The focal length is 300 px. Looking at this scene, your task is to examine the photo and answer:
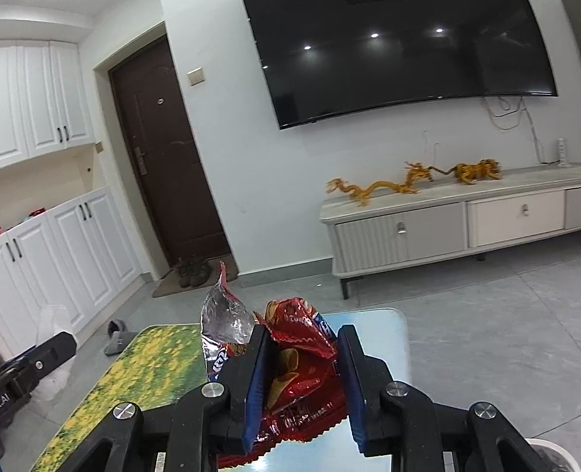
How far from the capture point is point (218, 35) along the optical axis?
129.5cm

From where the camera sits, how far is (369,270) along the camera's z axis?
4.224ft

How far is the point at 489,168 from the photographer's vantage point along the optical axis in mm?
1162

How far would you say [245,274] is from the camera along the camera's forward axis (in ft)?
5.821

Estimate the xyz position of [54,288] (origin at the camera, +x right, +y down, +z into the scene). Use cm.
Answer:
(-157.3, 30.8, 147.3)

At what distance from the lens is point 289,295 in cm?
154.9

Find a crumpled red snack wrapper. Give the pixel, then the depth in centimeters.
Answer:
(299,357), 10.7 centimeters

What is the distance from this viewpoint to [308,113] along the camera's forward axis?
1309mm

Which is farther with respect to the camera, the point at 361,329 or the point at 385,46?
the point at 385,46

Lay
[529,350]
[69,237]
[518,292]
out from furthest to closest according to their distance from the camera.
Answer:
[69,237]
[518,292]
[529,350]

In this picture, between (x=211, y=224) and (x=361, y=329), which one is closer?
(x=361, y=329)

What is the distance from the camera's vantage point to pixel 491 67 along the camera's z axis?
1046 mm

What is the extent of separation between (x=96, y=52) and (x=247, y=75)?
1.701 meters

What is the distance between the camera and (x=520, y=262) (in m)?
1.148

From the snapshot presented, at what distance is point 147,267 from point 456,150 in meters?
2.470

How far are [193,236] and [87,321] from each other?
1151 millimetres

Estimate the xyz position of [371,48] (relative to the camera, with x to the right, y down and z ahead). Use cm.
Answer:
(36.1, -88.3, 114.6)

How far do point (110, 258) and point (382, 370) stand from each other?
8.183ft
